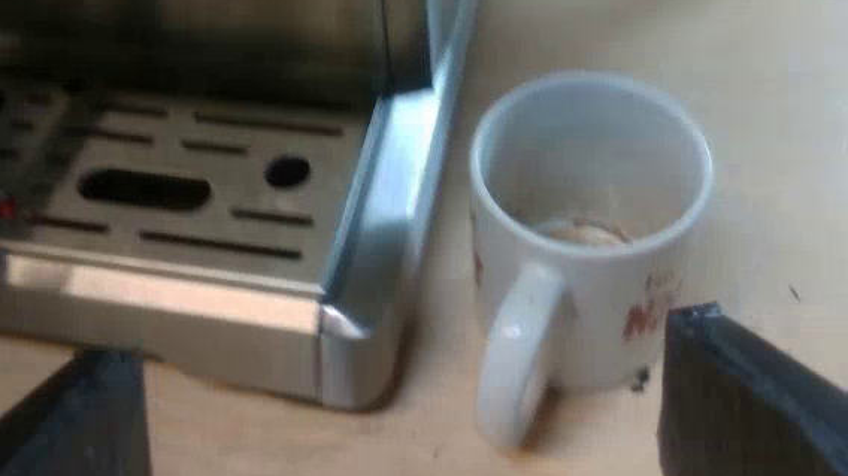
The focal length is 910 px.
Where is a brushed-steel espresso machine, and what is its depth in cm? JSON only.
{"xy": [182, 33], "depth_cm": 41.7}
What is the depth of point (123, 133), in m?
0.393
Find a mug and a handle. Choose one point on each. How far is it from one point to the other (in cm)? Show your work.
Mug: pixel (590, 167), depth ≈ 36.7 cm
Handle: pixel (524, 342), depth ≈ 28.9 cm
Gap across the image ≈ 6.9 cm
Depth gap = 36.7 − 28.9 = 7.8 cm
Straight-line distance = √(gap across the image² + depth gap²) = √(6.9² + 7.8²) = 10.4 cm
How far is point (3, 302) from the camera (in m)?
0.364
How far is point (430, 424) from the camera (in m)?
0.359
